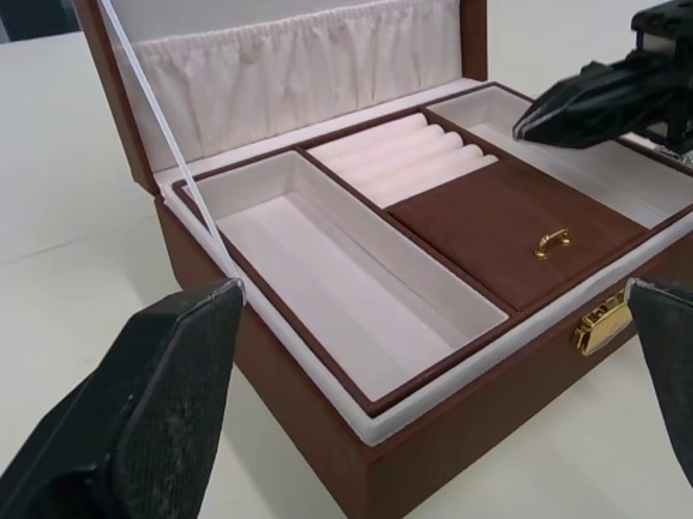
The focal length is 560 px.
Out of the surface at column 157, row 151 and the surface at column 534, row 405, which is closer in?
A: the surface at column 534, row 405
B: the surface at column 157, row 151
Answer: A
Guess how far the surface at column 443, row 189 is from the lens.
A: 25.1 cm
B: 64.7 cm
C: 40.3 cm
Answer: A
How far back from the lens is the surface at column 181, row 342?
A: 7.4 cm
B: 5.3 cm
C: 10.4 cm
Answer: A
Find the depth of the surface at column 548, row 303.
A: 177.2 cm
B: 84.4 cm
C: 19.2 cm
D: 40.2 cm
Answer: C
Give the depth of the surface at column 109, row 364 relative to the camera.
A: 1.5 cm
B: 6.9 cm
C: 3.3 cm
Answer: B
How far away from the viewer does the surface at column 494, row 274 sit?
A: 20.3 cm
B: 34.6 cm
Answer: A
Could you tell me how far apart the surface at column 443, row 189 and the surface at column 109, row 364 really are?
A: 20.1 cm
B: 13.0 cm
Answer: A
